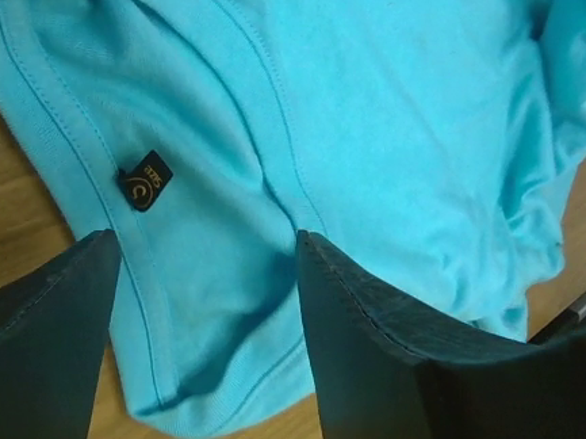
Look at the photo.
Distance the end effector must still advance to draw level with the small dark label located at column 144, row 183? 2.8 cm
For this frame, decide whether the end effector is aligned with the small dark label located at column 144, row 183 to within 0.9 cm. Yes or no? no
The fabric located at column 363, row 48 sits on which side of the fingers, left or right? right
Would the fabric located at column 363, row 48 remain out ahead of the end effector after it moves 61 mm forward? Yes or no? yes
